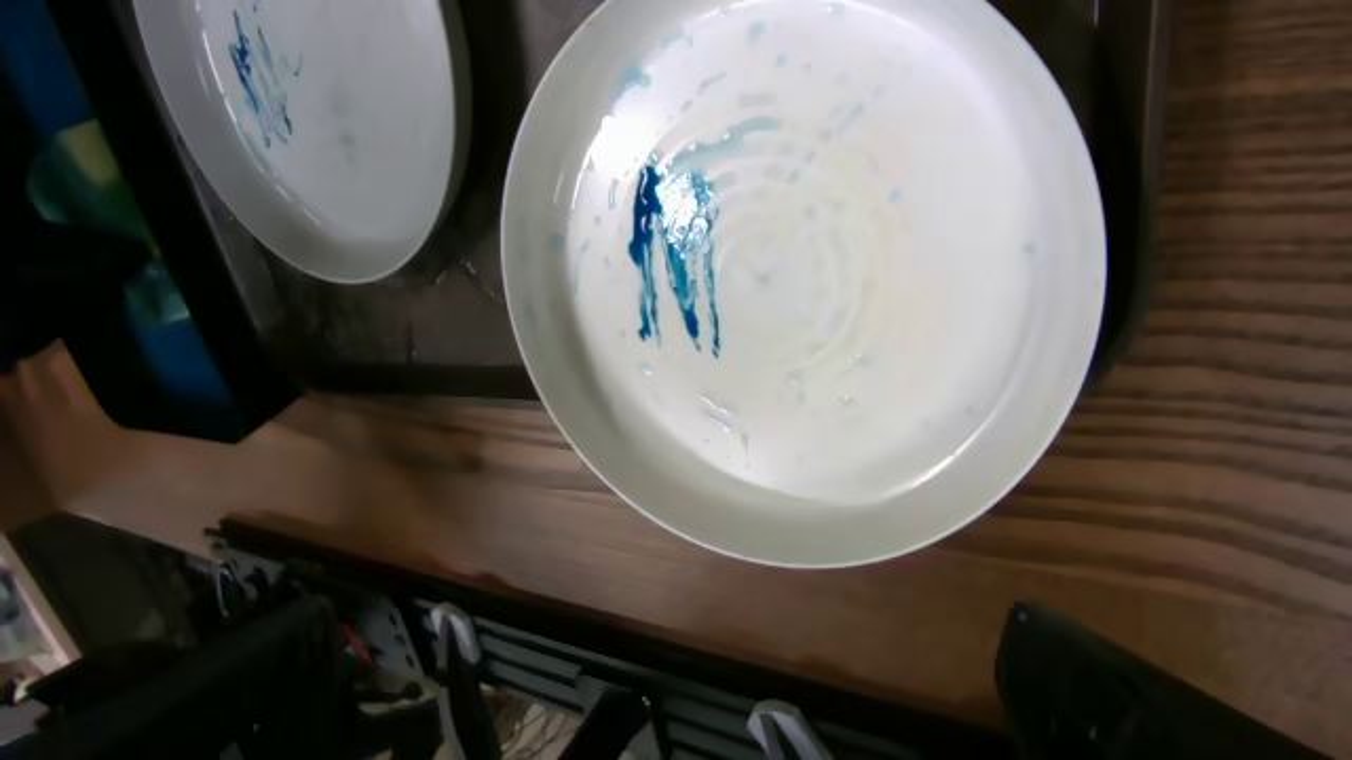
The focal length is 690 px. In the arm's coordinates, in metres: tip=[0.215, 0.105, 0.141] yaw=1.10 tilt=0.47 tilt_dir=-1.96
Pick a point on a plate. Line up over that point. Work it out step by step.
Plate: pixel (805, 256)
Where the gripper would land: (881, 309)
Gap right in the picture: about -0.026 m
Gap up in the picture: about 0.013 m
Picture right, in the arm's axes = (cos(yaw), sin(yaw)) = (cos(1.10), sin(1.10)) = (0.454, 0.891)
Picture up, in the arm's axes = (-sin(yaw), cos(yaw)) = (-0.891, 0.454)
Move = gap right * picture right + gap up * picture up = -0.026 * (0.454, 0.891) + 0.013 * (-0.891, 0.454) = (-0.023, -0.017) m
Target = tip + move = (0.215, 0.105) + (-0.023, -0.017) = (0.192, 0.088) m
Distance to move = sqrt((-0.023)^2 + (-0.017)^2) = 0.029 m
Lined up before moving (within 0.02 m)? 0.029 >= 0.02, so no
